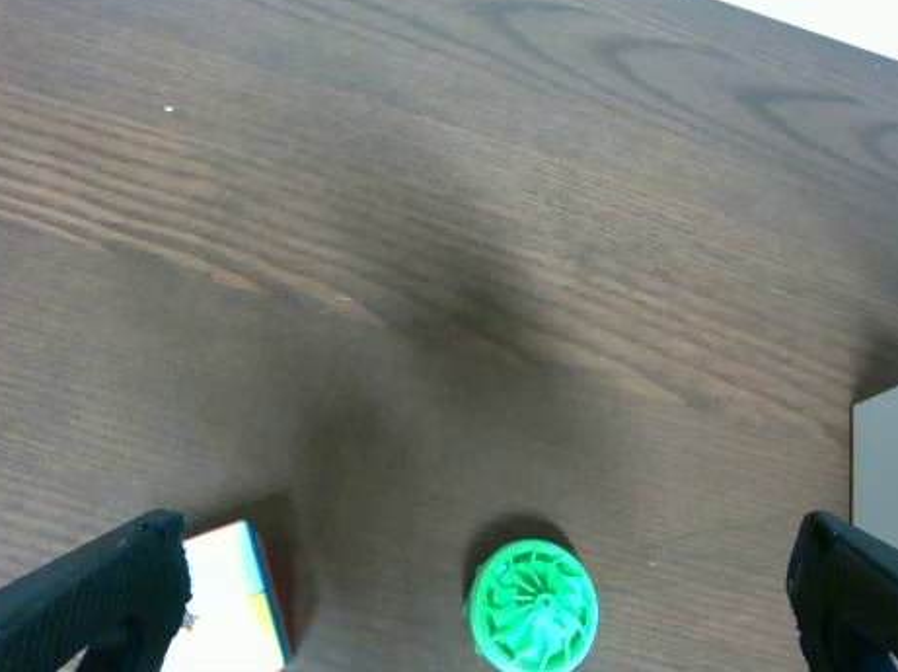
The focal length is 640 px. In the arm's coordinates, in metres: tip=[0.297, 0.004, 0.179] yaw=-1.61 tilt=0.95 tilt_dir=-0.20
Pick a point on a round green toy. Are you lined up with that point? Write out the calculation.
Round green toy: at (534, 595)
Going straight down, the gripper lands at: (375, 611)
Error right in the image ≈ 0.060 m
Error up in the image ≈ 0.006 m
Image right, in the arm's axes = (cos(yaw), sin(yaw)) = (cos(-1.61), sin(-1.61)) = (-0.039, -0.999)
Image up, in the arm's axes = (-sin(yaw), cos(yaw)) = (0.999, -0.039)
Move = error right * image right + error up * image up = 0.060 * (-0.039, -0.999) + 0.006 * (0.999, -0.039) = (0.004, -0.060) m
Goal = tip + move = (0.297, 0.004) + (0.004, -0.060) = (0.301, -0.056) m
Distance to move = sqrt(0.004^2 + (-0.060)^2) = 0.060 m
Lined up (within 0.02 m)? 0.060 >= 0.02, so no
